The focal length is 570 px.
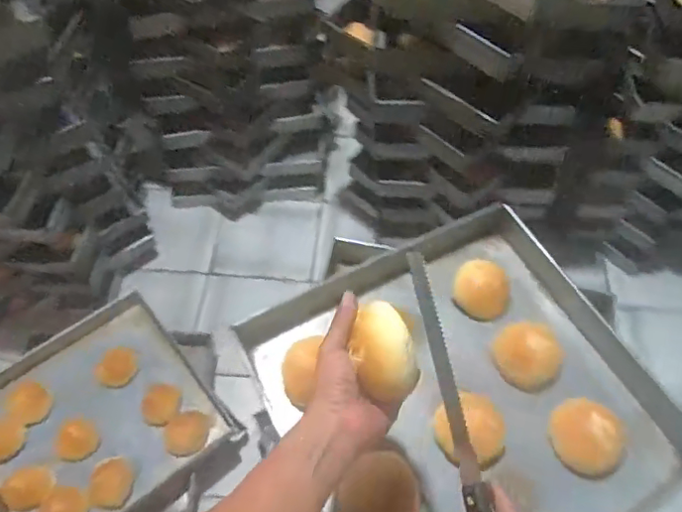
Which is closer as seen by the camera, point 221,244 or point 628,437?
point 628,437

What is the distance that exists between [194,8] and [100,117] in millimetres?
375

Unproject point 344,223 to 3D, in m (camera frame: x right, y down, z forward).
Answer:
(0.013, -0.107, 1.885)

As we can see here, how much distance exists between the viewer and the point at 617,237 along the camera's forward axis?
1677 millimetres

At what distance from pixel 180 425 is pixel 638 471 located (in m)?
0.993

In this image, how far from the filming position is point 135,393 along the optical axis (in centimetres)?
143.1

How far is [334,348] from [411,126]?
0.828 meters

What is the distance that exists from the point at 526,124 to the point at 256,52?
2.503 ft

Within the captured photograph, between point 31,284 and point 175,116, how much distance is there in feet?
1.936

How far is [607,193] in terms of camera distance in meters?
1.597

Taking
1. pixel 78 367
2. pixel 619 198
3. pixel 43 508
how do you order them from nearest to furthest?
1. pixel 43 508
2. pixel 78 367
3. pixel 619 198

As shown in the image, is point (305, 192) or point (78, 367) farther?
point (305, 192)

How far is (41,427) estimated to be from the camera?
137.0 centimetres

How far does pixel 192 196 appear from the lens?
5.950 ft

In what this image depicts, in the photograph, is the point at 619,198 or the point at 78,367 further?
the point at 619,198

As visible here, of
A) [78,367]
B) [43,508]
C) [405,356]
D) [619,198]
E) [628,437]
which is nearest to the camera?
[405,356]

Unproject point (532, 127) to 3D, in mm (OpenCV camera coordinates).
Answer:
(424, -284, 1227)

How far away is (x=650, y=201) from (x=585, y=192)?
19.7 cm

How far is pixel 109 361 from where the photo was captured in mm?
1469

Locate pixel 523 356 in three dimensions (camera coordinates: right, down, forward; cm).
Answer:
(24.5, 13.5, 74.4)

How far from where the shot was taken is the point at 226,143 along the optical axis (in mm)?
1727

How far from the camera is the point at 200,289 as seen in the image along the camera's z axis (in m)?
1.711

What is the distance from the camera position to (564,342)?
0.844m
